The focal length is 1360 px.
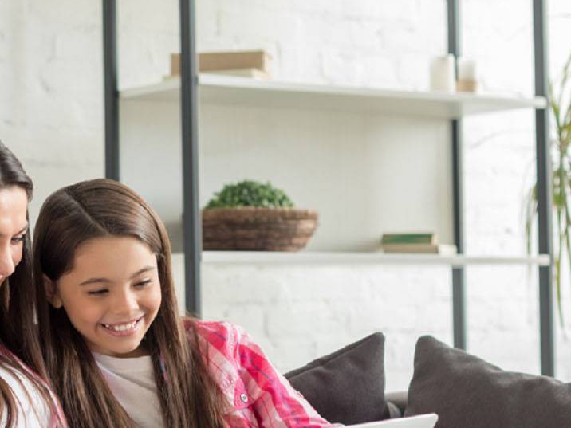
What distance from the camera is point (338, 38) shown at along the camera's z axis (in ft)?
11.2

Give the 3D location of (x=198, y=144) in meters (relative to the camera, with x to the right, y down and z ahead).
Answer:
(-0.20, -0.16, 3.08)

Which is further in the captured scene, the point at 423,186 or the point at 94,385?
the point at 423,186

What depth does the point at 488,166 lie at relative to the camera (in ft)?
12.2

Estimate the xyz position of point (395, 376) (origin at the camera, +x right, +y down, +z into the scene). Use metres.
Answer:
(0.28, 0.41, 3.47)

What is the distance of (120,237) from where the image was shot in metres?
1.77

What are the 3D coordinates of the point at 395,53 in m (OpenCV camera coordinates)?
(0.28, -0.42, 3.52)

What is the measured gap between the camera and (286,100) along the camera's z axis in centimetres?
312

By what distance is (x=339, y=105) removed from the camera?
3249 millimetres

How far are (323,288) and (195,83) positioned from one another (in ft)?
2.77

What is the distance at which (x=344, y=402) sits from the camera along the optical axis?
2167mm

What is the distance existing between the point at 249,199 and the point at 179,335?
1107 millimetres

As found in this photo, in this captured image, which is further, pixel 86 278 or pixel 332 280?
pixel 332 280

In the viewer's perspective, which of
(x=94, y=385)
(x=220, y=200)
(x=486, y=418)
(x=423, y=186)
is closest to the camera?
(x=94, y=385)

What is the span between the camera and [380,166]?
343cm

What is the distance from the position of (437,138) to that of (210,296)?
0.76 meters

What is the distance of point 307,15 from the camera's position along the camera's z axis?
3.37m

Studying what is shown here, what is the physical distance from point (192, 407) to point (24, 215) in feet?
1.13

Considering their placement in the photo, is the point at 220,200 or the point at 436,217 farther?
the point at 436,217

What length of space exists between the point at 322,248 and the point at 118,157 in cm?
63

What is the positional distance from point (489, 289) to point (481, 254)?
3.8 inches

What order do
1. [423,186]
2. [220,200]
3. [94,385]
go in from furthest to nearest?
[423,186], [220,200], [94,385]

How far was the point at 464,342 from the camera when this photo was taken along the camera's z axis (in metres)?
3.45
